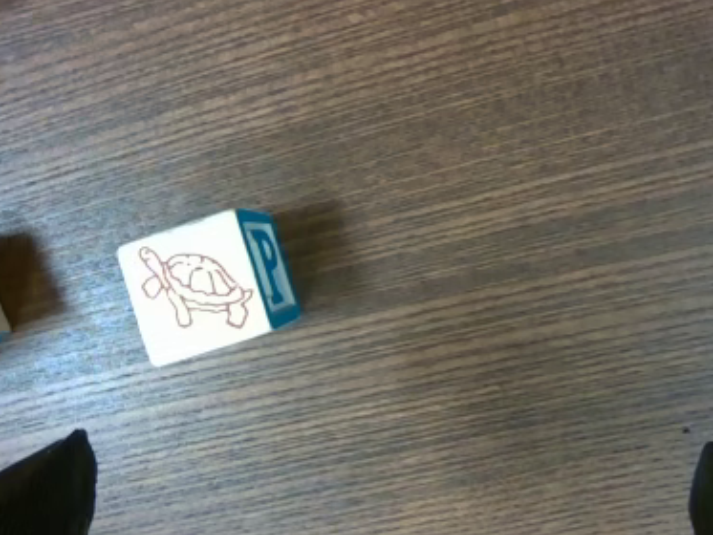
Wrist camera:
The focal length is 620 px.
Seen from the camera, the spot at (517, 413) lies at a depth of 165 millimetres.
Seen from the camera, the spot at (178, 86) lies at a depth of 175 millimetres.
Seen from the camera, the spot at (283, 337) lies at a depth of 174 millimetres.
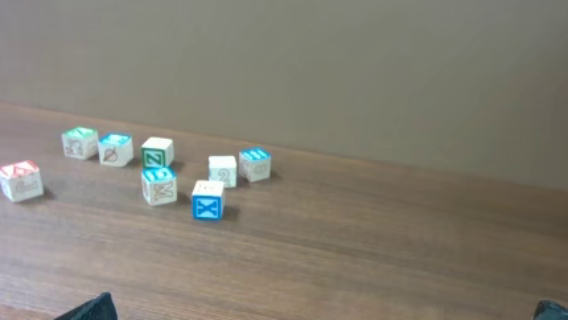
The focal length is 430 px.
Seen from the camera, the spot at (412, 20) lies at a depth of 542 millimetres.
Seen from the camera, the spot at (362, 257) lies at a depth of 418 millimetres.
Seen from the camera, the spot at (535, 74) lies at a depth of 534 millimetres.
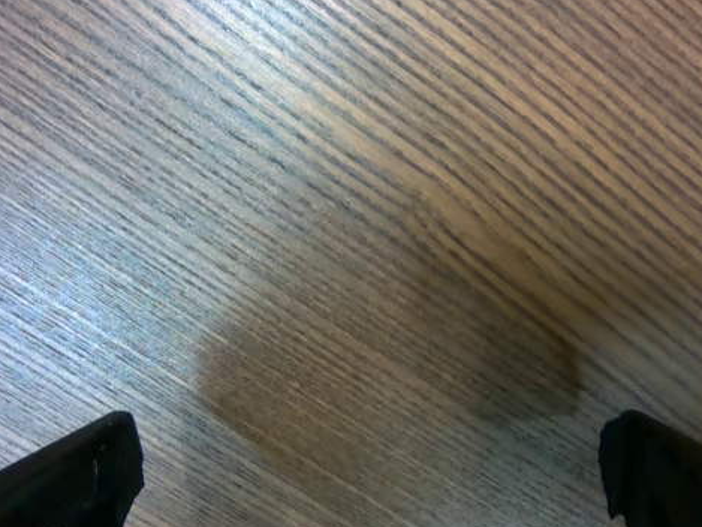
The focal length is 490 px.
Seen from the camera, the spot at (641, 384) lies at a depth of 103 millimetres.
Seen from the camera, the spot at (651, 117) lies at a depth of 94 millimetres.
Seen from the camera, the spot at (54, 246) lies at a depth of 114 millimetres.
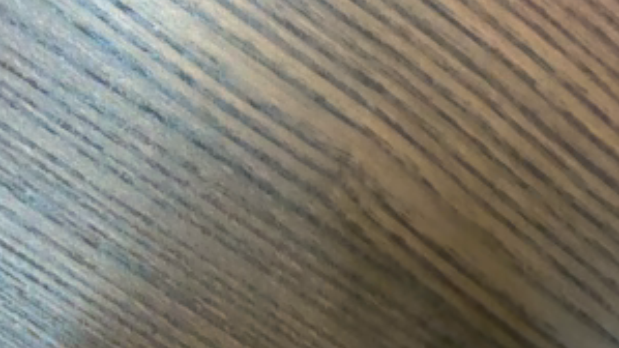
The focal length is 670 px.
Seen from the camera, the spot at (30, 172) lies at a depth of 106 millimetres.
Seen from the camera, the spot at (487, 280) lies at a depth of 104 millimetres.
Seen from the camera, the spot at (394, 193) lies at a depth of 104 millimetres.
